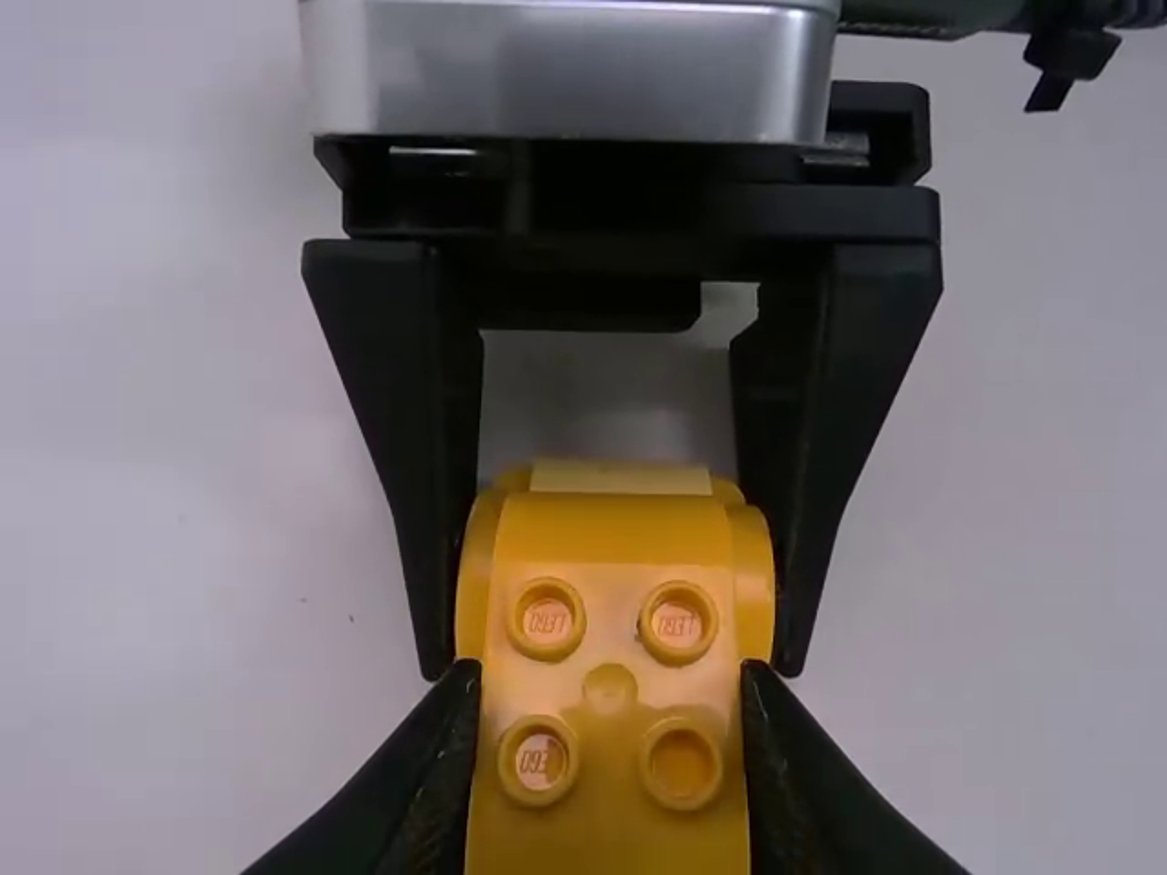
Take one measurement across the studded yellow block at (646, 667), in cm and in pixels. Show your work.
Real size ≈ 3.2 cm
Endpoints: (482, 667), (739, 667)
Apparent size = 739 - 482 = 257 px
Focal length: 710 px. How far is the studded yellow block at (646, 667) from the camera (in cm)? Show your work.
Depth = focal length · real size / apparent size = 710 · 3.2 / 257 = 8.8 cm
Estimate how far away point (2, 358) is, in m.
0.176
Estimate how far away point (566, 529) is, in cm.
9.8
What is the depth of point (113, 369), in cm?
17.5
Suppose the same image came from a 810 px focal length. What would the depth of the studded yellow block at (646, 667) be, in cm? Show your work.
Depth = focal length · real size / apparent size = 810 · 3.2 / 257 = 10.1 cm
